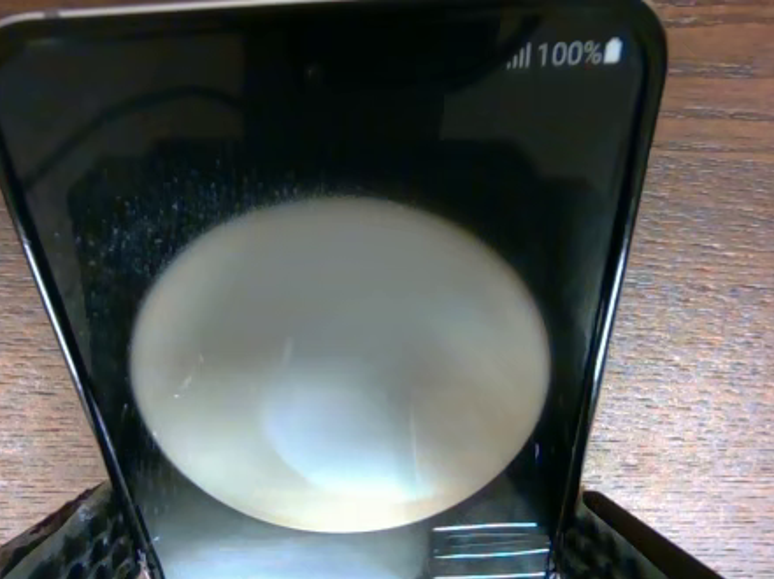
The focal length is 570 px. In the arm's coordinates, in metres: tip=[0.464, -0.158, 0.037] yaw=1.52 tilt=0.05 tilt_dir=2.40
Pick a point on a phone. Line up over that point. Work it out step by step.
Phone: at (229, 139)
Where the gripper would land: (355, 518)
Offset right in the image ≈ -0.014 m
Offset up in the image ≈ 0.061 m
Image right, in the arm's axes = (cos(yaw), sin(yaw)) = (cos(1.52), sin(1.52)) = (0.051, 0.999)
Image up, in the arm's axes = (-sin(yaw), cos(yaw)) = (-0.999, 0.051)
Move = offset right × image right + offset up × image up = -0.014 × (0.051, 0.999) + 0.061 × (-0.999, 0.051) = (-0.062, -0.011) m
Target = tip + move = (0.464, -0.158) + (-0.062, -0.011) = (0.402, -0.169) m
Distance to move = √((-0.062)² + (-0.011)²) = 0.063 m
Lined up to begin with (within 0.02 m)? 0.063 ≥ 0.02, so no
